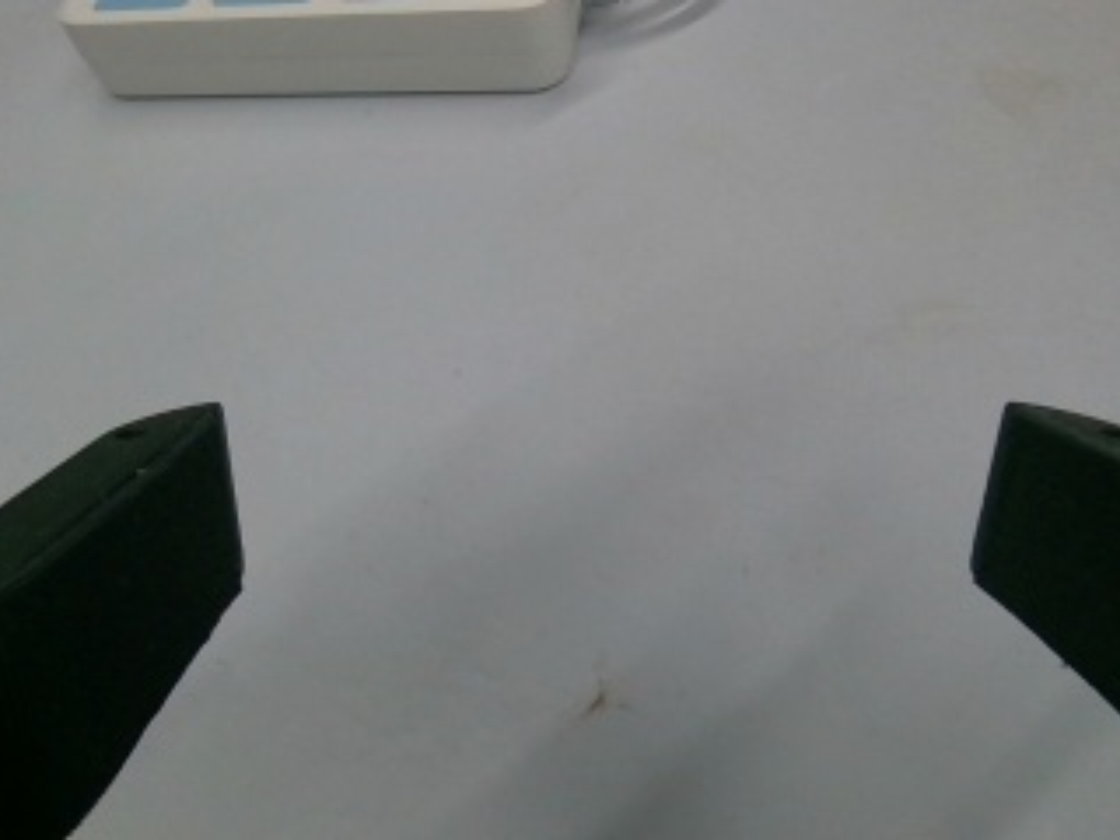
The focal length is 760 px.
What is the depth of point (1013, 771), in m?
0.128
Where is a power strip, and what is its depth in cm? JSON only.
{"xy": [313, 43], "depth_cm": 23.1}
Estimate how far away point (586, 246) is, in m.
0.202
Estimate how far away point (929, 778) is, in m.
0.130
